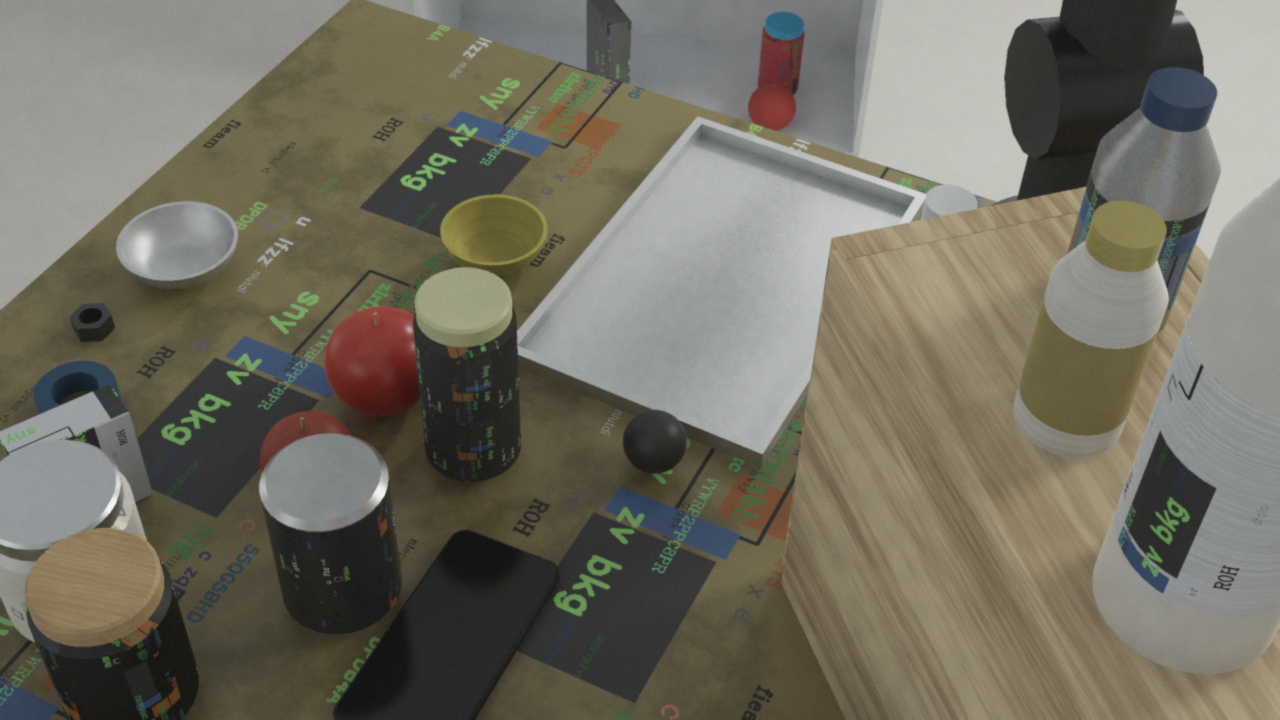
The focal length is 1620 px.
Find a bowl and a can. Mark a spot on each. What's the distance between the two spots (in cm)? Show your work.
Bowl: at (494, 233), depth ≈ 124.7 cm
Can: at (332, 532), depth ≈ 91.7 cm
Difference in the image plane ≈ 20.4 cm
Depth difference = 124.7 - 91.7 = 33.0 cm
Total distance = √(difference in the image plane² + depth difference²) = √(20.4² + 33.0²) = 38.8 cm
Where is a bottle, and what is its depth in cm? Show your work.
Location: (1094, 334)
Edges: (1040, 309), (1152, 347)
Size in the image = √((1152 - 1040)² + (347 - 309)²) = 118 px
True size ≈ 4.9 cm
Depth = focal length · true size / size in the image = 1620 · 4.9 / 118 = 67.3 cm
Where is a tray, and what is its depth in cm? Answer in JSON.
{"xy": [709, 287], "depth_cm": 121.4}
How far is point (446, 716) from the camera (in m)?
0.945
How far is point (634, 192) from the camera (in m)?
1.272
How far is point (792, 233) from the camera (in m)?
1.260
